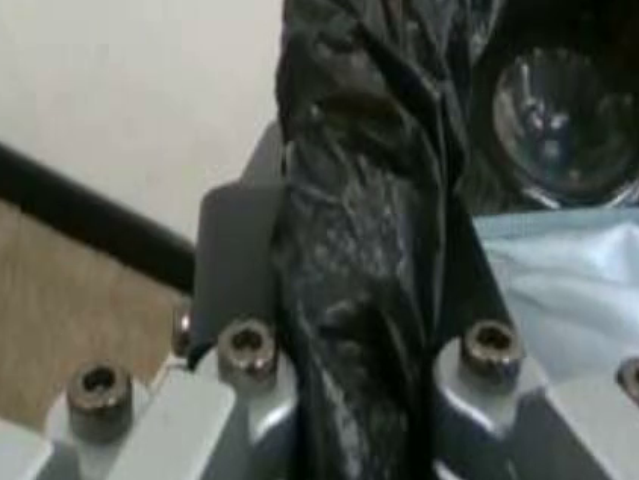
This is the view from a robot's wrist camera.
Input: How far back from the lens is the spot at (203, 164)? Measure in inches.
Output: approximately 28.2 inches
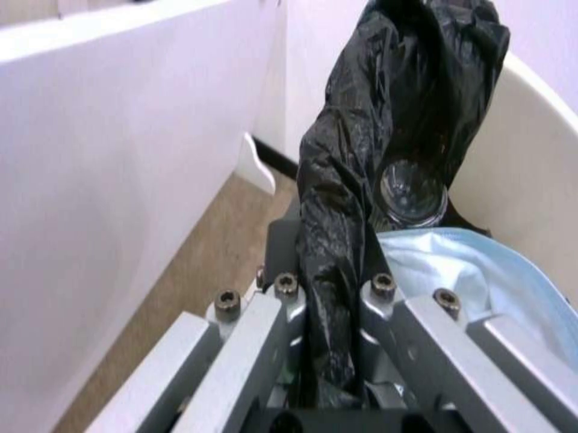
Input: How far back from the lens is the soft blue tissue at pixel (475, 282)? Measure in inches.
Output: approximately 6.0 inches
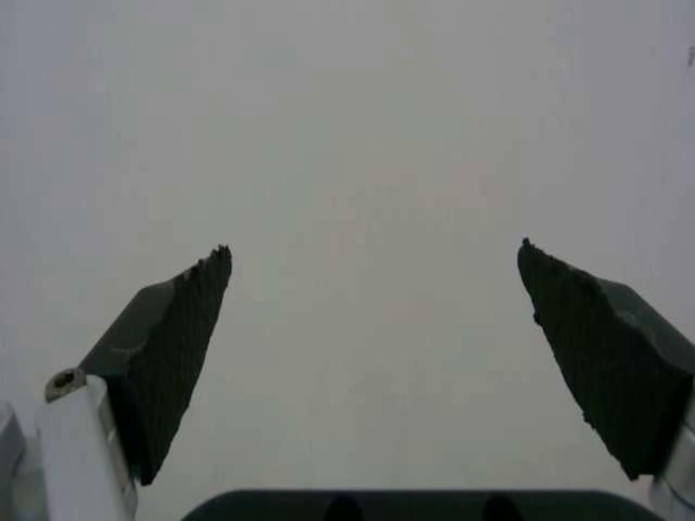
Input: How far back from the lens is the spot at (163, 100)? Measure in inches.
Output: approximately 15.2 inches
